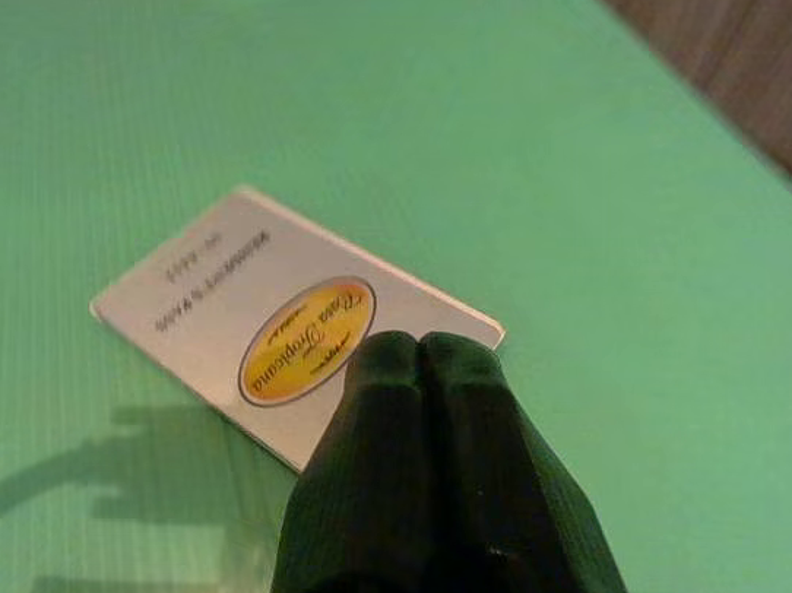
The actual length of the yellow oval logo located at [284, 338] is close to 37 mm.
